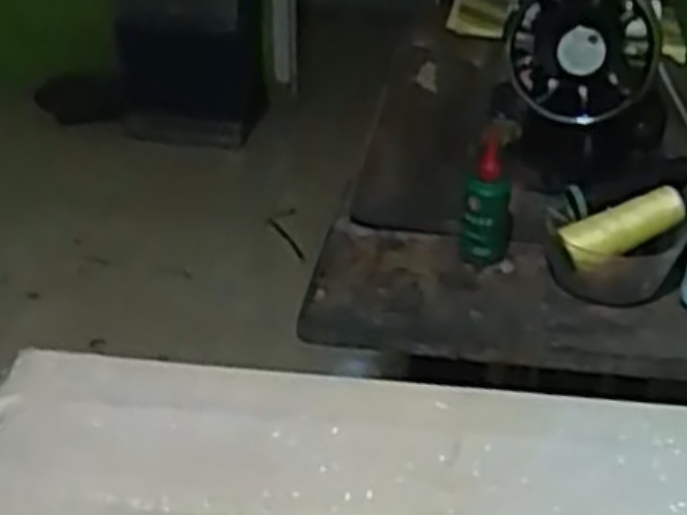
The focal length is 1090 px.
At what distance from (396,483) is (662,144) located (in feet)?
1.581

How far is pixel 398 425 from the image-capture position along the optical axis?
2.471 ft

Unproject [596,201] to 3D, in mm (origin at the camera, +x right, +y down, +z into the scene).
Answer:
(219, -48, 936)

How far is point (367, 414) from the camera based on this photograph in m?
0.766

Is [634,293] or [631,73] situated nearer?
[634,293]

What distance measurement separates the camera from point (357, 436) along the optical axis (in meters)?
0.749

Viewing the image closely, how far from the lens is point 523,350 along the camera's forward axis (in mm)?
875

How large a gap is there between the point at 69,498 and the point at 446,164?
1.552 feet

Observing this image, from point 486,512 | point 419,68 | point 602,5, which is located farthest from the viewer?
point 419,68

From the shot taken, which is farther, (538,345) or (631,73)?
(631,73)

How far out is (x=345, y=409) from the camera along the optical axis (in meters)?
0.771

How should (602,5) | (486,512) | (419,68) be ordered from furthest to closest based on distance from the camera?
(419,68)
(602,5)
(486,512)

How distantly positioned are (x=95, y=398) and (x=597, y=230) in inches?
16.61

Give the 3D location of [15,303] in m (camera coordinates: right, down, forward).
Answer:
(-0.642, 0.094, 2.231)

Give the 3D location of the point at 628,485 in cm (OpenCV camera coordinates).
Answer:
(18.7, 14.9, 69.6)

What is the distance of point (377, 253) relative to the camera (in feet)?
3.211

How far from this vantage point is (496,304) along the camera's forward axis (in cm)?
90.8

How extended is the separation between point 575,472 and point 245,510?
0.218 meters

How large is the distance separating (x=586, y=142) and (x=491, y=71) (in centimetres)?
31.7

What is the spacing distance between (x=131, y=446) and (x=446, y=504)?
0.216 meters

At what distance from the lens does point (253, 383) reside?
2.612ft

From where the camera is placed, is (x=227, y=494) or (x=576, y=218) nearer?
(x=227, y=494)

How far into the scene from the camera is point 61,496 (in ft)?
2.318
